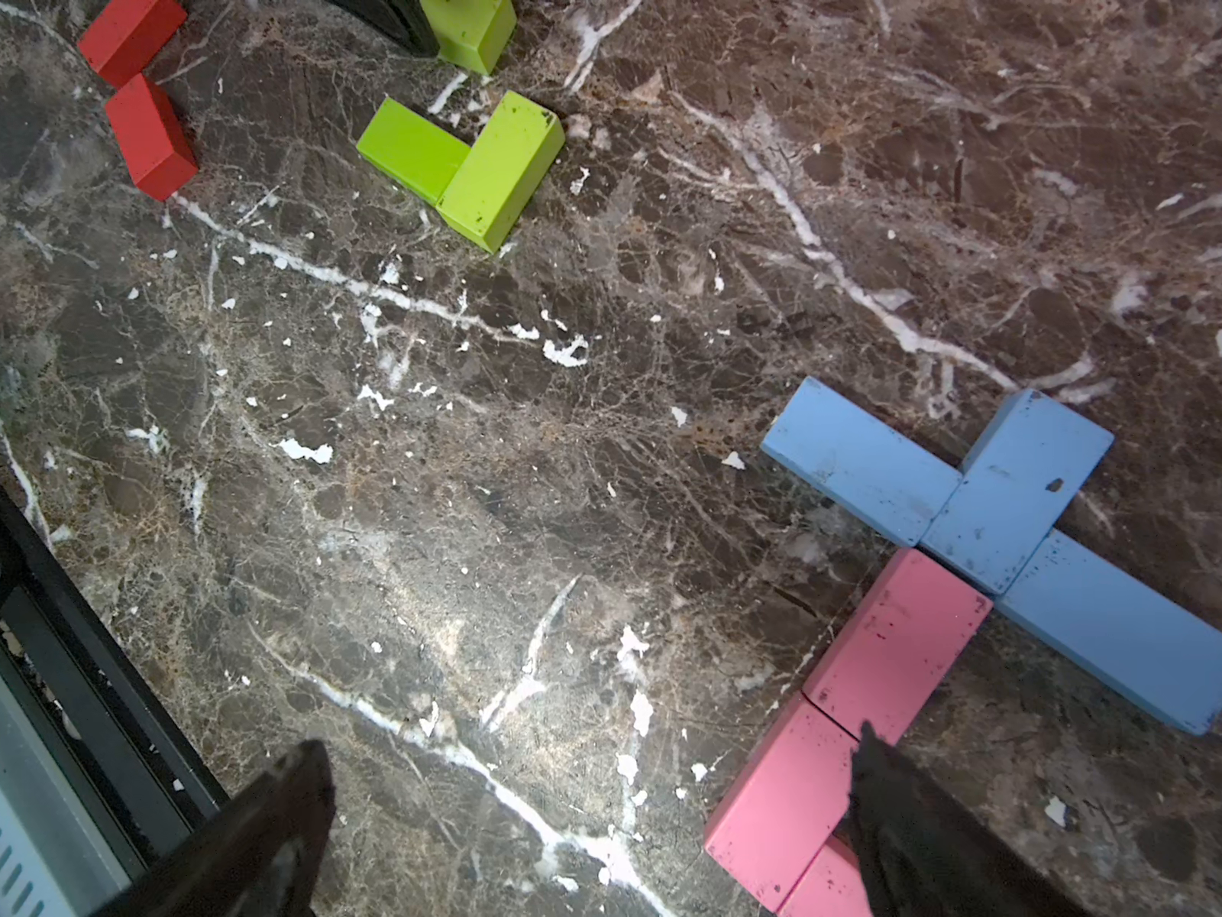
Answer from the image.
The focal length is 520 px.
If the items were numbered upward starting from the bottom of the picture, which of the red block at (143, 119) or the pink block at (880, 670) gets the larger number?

the red block

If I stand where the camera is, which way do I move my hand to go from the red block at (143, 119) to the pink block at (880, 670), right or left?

right

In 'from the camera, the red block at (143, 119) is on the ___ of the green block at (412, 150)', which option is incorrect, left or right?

right

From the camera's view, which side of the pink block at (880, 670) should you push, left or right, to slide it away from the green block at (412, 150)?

left

